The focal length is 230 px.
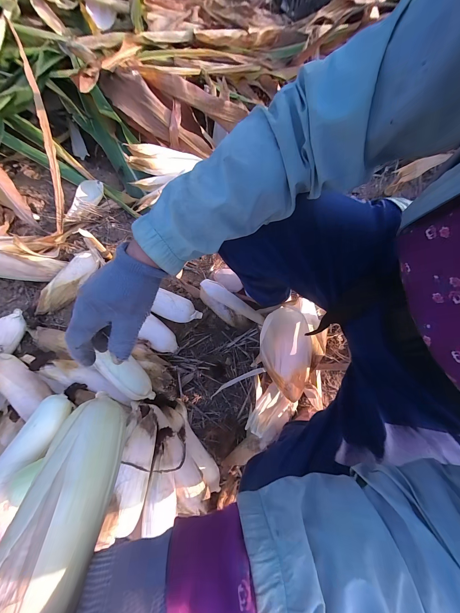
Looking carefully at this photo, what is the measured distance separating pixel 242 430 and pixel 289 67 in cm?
116.7

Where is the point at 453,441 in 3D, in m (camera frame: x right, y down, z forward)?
(0.242, 0.147, 0.249)

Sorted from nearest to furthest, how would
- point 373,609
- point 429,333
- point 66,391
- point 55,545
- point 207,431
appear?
point 373,609 → point 55,545 → point 429,333 → point 66,391 → point 207,431

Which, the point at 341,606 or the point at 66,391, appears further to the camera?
the point at 66,391

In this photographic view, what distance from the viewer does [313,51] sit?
73.2 centimetres

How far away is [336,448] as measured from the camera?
0.24 m

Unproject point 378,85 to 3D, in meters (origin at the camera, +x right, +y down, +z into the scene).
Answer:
(0.101, -0.150, 0.157)

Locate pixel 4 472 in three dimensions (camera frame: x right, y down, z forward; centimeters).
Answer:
(-39.8, 29.2, 40.5)

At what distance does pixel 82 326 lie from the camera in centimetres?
22.3

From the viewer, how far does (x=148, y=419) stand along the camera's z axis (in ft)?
1.37

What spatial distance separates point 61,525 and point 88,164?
109.8 cm

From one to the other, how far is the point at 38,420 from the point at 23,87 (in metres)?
0.96

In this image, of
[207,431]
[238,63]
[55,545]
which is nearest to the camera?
[55,545]

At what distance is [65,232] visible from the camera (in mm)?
738

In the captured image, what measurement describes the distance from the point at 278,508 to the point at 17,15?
138.5 cm

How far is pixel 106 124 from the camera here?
762 millimetres

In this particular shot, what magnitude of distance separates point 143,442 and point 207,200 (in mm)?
415

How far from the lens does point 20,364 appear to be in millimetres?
521

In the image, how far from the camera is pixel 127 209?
79.7 cm

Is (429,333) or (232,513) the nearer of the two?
(232,513)

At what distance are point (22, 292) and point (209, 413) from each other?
648 mm

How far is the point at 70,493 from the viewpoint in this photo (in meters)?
0.18
